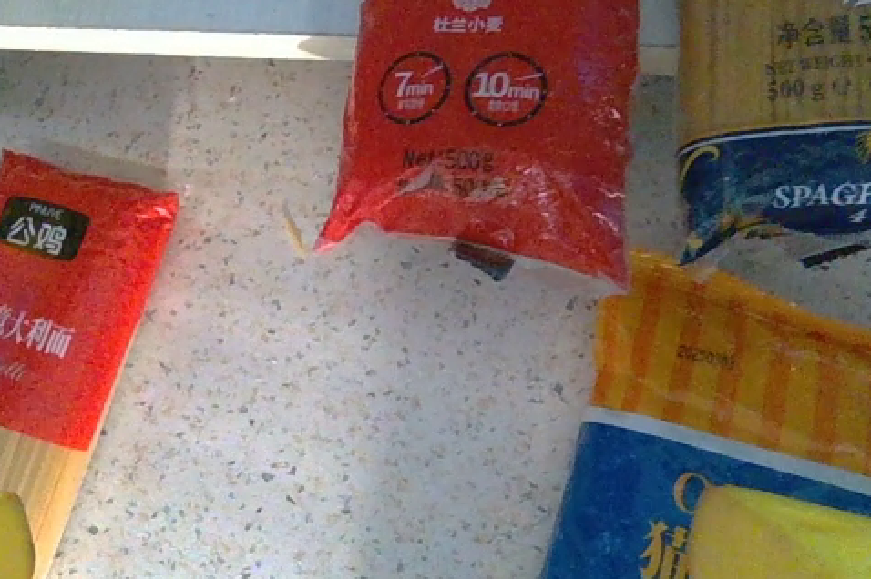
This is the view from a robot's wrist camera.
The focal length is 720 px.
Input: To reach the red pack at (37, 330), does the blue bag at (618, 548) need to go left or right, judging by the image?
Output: left
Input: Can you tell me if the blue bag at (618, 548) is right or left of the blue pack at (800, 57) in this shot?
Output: left
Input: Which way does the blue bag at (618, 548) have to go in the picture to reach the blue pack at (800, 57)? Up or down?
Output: up
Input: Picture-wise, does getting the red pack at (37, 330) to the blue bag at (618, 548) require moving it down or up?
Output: down
